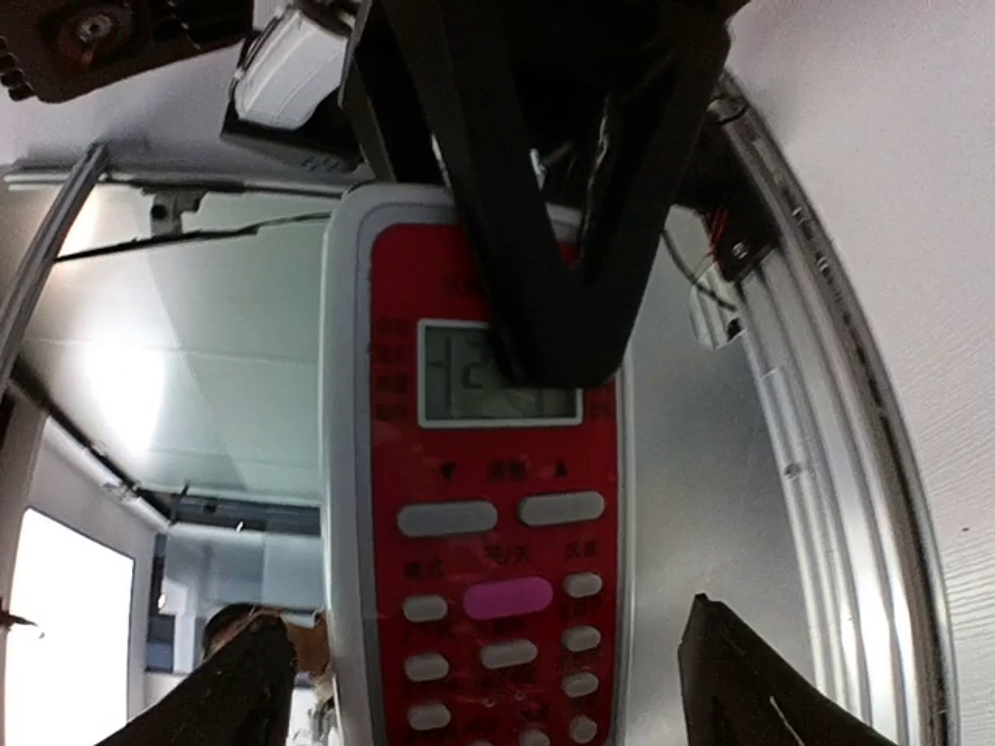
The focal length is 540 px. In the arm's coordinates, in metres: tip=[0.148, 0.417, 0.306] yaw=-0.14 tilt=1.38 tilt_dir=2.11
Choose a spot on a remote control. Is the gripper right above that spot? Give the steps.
Remote control: at (474, 515)
Where the gripper would land: right of the image
Gap right in the image ~ 0.026 m, after correcting for the viewing angle (in raw pixels, the point is left of the landing spot)
Gap up in the image ~ 0.023 m
Image right, in the arm's axes = (cos(yaw), sin(yaw)) = (cos(-0.14), sin(-0.14)) = (0.990, -0.140)
Image up, in the arm's axes = (-sin(yaw), cos(yaw)) = (0.140, 0.990)
Move = gap right * image right + gap up * image up = 0.026 * (0.990, -0.140) + 0.023 * (0.140, 0.990) = (0.029, 0.019) m
New position = tip + move = (0.148, 0.417) + (0.029, 0.019) = (0.177, 0.436) m
Distance to move = sqrt(0.029**2 + 0.019**2) = 0.035 m
Lined up (within 0.02 m)? 0.035 >= 0.02, so no
